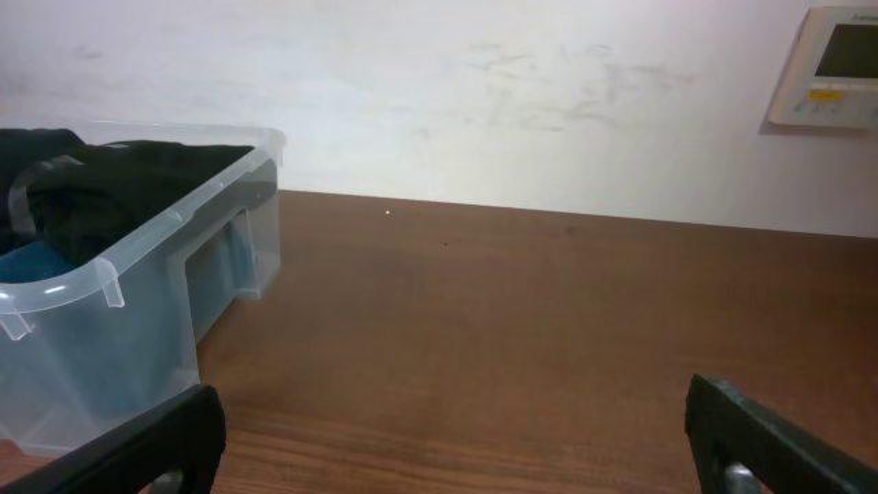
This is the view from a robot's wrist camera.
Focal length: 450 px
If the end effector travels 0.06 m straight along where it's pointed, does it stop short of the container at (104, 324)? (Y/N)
Y

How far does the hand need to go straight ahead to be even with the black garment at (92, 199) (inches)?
6.7 in in the pointing direction.

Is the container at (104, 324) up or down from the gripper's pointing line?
For pointing at the container at (104, 324), the required vertical shift in the tool frame is down.

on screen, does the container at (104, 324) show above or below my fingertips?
In the picture, the container at (104, 324) is above the fingertips.

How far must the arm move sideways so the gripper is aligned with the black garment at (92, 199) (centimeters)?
For the black garment at (92, 199): 20.0 cm to the left.

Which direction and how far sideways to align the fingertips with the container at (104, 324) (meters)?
Just about 0.175 m to the left.

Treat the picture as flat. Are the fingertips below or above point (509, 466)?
The fingertips appear above point (509, 466) in the picture.

